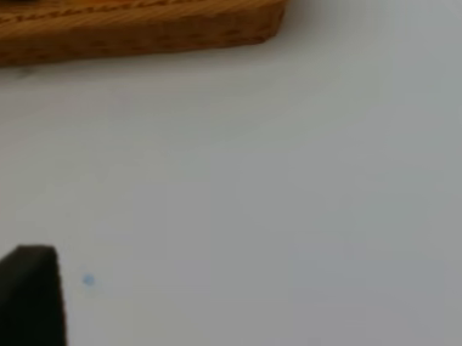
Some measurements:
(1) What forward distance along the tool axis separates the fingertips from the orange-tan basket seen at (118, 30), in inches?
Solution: Close to 16.1 in.
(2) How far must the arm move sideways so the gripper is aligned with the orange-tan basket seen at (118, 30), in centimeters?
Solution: 12.5 cm left, roughly.
